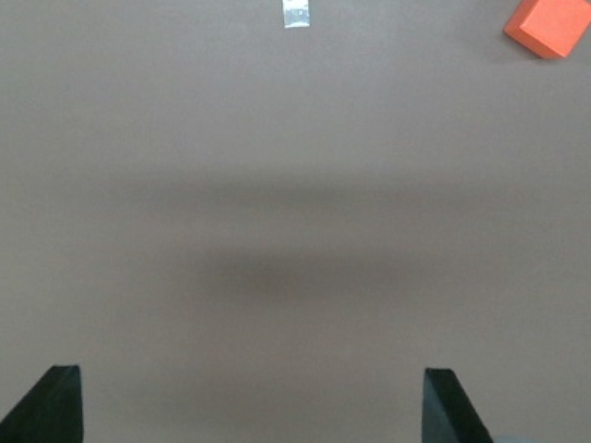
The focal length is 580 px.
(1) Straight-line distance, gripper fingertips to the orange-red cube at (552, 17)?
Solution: 44.7 cm
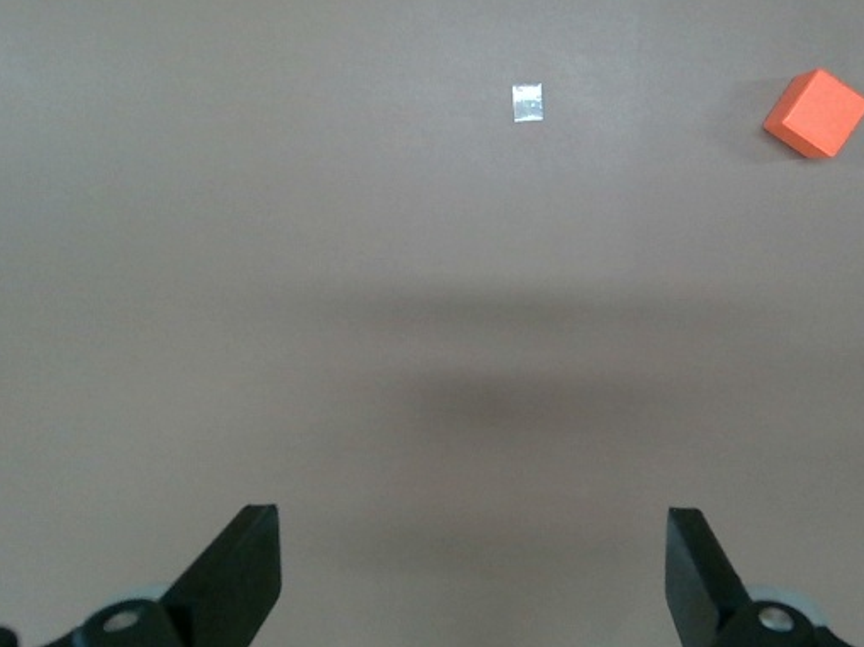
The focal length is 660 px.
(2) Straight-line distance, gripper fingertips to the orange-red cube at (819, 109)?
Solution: 44.9 cm
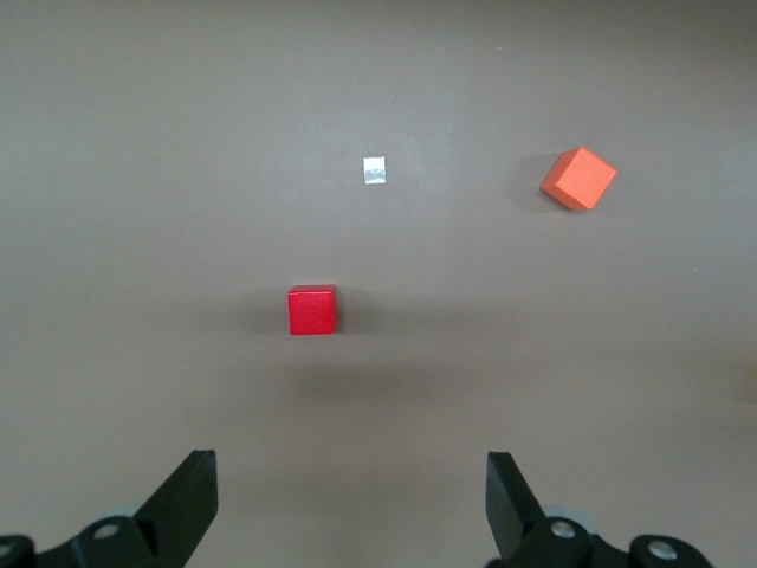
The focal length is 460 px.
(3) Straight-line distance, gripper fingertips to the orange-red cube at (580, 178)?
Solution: 43.5 cm
